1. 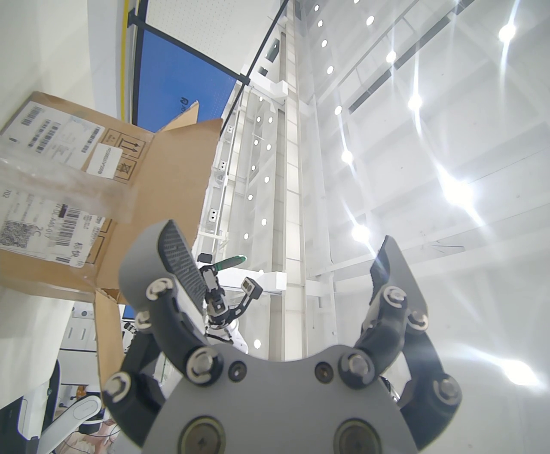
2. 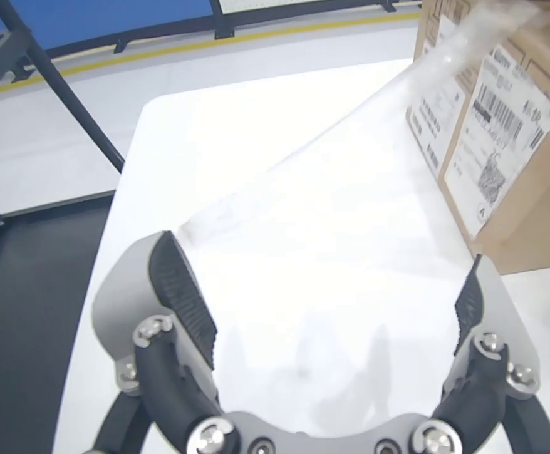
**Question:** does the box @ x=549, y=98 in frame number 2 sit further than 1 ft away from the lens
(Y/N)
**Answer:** N

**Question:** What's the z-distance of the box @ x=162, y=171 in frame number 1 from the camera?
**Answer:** Its depth is about 0.8 ft.

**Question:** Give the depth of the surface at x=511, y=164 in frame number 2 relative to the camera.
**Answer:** Looks like 0.6 ft.

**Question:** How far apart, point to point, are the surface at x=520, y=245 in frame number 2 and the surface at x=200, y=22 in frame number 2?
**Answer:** About 7.7 ft, straight-line.

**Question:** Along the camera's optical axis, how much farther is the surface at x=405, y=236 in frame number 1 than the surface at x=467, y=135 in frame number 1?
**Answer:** Estimated 3.1 ft.

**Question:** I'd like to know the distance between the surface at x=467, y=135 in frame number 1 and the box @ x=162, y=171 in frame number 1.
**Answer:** 14.3 ft or so.

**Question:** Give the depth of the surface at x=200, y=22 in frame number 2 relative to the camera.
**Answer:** It's 6.7 ft away.

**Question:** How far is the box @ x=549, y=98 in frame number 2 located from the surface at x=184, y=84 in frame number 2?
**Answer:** Just about 6.2 ft.

